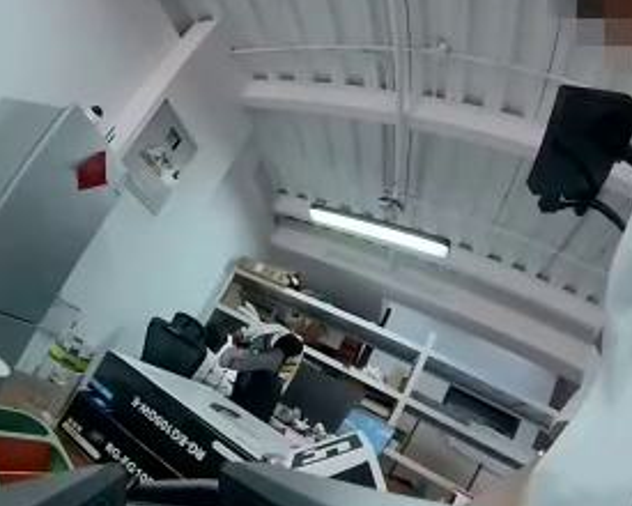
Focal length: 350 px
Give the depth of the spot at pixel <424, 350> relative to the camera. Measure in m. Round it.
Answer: 3.15 m.
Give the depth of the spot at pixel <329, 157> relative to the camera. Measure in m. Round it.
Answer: 3.28 m.
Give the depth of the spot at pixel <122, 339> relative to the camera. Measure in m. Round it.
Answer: 2.16 m.
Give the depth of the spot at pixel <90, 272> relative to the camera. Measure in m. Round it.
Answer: 1.77 m.
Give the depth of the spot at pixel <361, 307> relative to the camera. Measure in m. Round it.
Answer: 4.26 m.
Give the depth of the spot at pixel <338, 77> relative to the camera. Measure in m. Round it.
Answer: 2.60 m.
